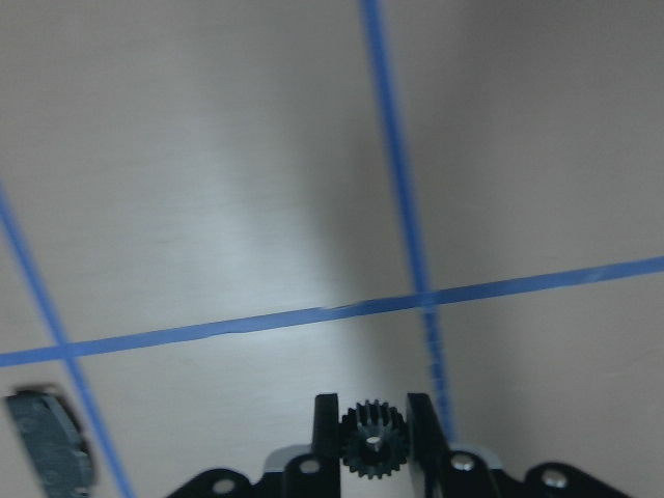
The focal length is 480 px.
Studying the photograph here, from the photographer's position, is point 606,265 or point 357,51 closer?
point 357,51

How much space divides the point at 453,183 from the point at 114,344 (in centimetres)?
24.1

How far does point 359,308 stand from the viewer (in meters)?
0.308

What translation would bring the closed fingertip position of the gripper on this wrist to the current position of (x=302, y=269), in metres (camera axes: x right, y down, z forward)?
(-0.033, -0.046, 0.139)

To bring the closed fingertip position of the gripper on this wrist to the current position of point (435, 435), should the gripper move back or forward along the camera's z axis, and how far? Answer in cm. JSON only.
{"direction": "back", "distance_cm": 3.1}

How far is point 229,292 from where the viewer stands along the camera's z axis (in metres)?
0.305

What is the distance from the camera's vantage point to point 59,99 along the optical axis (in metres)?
0.267

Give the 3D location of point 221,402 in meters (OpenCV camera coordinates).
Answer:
(-0.078, 0.104, 0.332)

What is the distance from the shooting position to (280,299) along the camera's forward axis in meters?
0.306

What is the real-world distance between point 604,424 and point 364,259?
0.209 metres

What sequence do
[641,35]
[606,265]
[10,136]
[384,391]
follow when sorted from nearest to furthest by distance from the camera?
[641,35] → [10,136] → [606,265] → [384,391]

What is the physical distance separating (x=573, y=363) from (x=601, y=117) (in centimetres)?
15.8

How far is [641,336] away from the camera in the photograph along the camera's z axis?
0.311m

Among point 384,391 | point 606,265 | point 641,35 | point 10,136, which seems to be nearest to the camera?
point 641,35

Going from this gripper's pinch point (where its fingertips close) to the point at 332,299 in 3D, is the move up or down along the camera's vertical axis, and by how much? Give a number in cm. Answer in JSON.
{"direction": "up", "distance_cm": 2.7}

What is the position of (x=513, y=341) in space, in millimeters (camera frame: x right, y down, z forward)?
(116, 59, 314)

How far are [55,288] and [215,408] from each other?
0.131 m

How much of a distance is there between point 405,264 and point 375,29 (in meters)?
0.134

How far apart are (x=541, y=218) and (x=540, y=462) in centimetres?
18.4

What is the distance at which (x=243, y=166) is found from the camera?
278mm

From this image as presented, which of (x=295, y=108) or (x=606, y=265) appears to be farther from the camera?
(x=606, y=265)

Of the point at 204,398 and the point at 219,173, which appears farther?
the point at 204,398

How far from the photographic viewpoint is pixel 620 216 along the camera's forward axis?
28.4 centimetres

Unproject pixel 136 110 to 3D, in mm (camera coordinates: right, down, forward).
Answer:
(-111, -79, 269)

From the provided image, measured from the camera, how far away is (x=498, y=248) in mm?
292

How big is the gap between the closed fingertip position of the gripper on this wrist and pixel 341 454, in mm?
19

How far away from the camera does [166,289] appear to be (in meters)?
0.305
